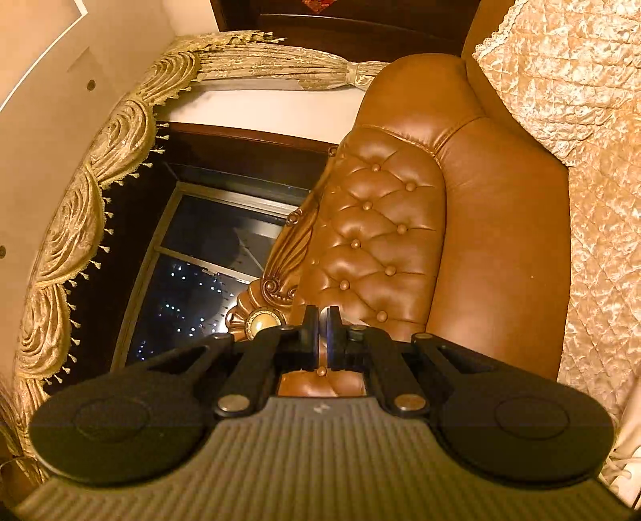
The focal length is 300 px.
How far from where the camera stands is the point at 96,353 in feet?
5.214

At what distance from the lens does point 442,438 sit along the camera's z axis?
0.047 metres

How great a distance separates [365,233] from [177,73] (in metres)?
1.618

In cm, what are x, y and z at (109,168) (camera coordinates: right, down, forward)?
(-109.1, -43.6, 118.3)

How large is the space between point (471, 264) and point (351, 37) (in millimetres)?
1758

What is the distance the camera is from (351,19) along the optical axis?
145.8 centimetres

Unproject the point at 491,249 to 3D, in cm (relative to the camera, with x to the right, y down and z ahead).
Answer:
(31.0, -0.9, 49.7)

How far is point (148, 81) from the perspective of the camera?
55.19 inches

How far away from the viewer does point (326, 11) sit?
145.8cm

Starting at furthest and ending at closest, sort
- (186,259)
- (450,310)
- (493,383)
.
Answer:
(186,259) → (450,310) → (493,383)

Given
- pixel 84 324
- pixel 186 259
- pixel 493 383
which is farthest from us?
pixel 186 259

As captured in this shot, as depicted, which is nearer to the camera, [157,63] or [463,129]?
[463,129]

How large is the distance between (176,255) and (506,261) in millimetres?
2134

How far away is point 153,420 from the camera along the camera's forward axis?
0.047 meters

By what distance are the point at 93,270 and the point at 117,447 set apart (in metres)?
1.962

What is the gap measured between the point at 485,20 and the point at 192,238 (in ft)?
7.079

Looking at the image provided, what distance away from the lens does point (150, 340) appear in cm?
190.6

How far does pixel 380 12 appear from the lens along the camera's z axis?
1.344 metres

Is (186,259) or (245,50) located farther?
(186,259)

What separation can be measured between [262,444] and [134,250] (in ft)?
7.507

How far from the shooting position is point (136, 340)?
1905 millimetres

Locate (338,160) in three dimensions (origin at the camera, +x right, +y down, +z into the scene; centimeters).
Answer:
(3.7, -25.0, 77.3)

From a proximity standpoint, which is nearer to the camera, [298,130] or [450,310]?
[450,310]
